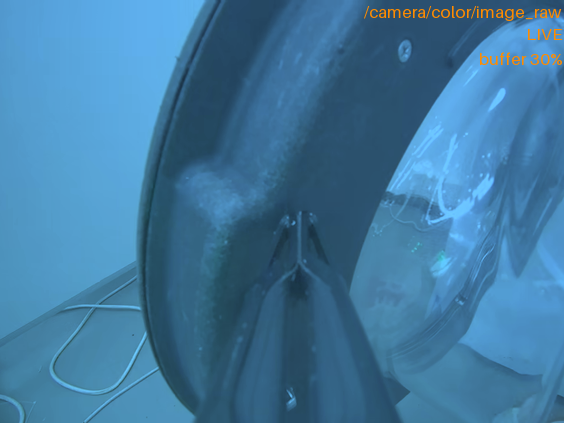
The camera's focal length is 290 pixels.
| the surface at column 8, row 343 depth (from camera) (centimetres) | 76.5 |
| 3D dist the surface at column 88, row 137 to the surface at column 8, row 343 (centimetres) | 57.8 |
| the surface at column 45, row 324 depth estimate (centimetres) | 81.0 |
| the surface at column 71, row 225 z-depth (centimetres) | 74.9 |
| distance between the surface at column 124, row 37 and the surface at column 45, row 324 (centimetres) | 76.5 |
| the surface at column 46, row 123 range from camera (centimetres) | 62.0 |
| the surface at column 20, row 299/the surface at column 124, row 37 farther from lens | surface at column 20, row 299 |
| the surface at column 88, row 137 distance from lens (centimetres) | 67.6 |
